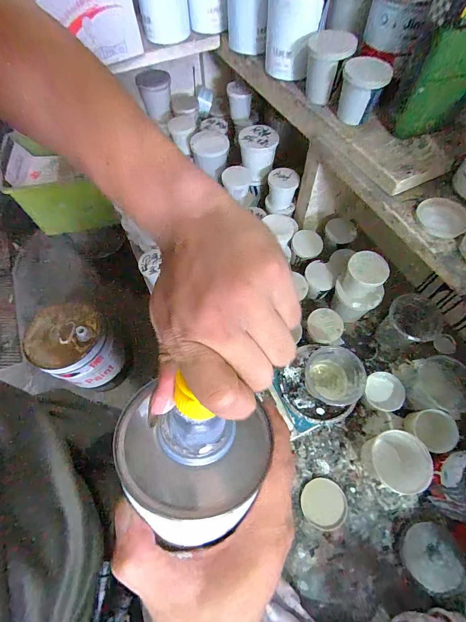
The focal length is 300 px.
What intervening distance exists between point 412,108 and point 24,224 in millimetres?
1698

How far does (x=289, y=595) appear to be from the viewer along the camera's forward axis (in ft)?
1.54

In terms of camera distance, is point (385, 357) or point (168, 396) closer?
point (168, 396)

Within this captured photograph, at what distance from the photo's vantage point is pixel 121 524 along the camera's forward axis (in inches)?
6.58

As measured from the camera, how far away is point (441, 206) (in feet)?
1.48

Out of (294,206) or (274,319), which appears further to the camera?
(294,206)

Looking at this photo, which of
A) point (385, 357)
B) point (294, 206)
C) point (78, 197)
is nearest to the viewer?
point (385, 357)

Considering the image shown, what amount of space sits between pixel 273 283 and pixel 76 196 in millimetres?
1398

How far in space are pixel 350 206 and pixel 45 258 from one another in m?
1.59

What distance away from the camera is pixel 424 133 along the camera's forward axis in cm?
48.1

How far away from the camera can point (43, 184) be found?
1.19 metres

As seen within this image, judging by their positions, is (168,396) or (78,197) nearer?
(168,396)

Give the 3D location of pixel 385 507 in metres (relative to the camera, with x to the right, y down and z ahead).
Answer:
(0.268, 0.345, 0.521)

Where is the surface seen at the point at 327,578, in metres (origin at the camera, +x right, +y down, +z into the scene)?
(0.157, 0.444, 0.492)

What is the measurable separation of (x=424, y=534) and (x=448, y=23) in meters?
0.74

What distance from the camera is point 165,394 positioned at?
0.523ft

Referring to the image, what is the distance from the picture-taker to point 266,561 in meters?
0.17

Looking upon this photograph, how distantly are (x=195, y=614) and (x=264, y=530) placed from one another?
5.6 centimetres

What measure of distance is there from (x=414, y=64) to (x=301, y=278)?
376 mm

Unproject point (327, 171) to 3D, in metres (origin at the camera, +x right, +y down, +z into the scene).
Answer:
(0.192, -0.283, 0.600)

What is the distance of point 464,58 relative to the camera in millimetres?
400

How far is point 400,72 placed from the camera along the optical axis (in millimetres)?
445

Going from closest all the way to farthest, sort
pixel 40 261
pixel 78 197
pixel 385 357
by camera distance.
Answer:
pixel 385 357 → pixel 78 197 → pixel 40 261
